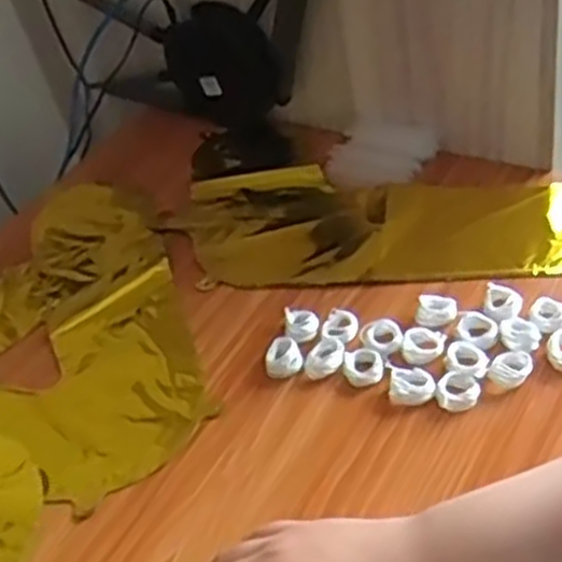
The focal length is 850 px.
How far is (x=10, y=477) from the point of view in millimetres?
590

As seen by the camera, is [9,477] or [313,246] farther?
[313,246]

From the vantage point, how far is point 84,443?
606mm

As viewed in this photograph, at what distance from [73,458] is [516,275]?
1.152 feet

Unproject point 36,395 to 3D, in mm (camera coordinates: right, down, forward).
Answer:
(-176, 86, 649)

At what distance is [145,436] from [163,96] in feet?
1.488

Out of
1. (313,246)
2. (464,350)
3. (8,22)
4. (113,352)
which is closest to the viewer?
(464,350)

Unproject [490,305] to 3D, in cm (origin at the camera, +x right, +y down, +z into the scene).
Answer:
(15.7, 1.8, 62.5)

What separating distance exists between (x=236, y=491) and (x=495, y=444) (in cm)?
17.3

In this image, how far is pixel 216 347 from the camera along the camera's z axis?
0.651 m

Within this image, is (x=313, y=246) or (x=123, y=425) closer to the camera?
(x=123, y=425)

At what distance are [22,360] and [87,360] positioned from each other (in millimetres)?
54

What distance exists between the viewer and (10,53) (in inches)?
41.61

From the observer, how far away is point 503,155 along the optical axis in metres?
0.764

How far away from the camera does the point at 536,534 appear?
413 millimetres

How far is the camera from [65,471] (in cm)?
58.8

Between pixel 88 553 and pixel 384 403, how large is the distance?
0.214 meters

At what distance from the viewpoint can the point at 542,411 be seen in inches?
21.74

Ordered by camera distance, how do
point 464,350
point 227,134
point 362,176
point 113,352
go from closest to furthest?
point 464,350, point 113,352, point 362,176, point 227,134

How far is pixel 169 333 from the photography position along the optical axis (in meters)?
0.675

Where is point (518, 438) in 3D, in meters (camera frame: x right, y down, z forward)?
(0.158, 0.105, 0.542)

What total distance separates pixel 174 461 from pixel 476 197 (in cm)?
34.3

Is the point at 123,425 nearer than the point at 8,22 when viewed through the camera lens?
Yes
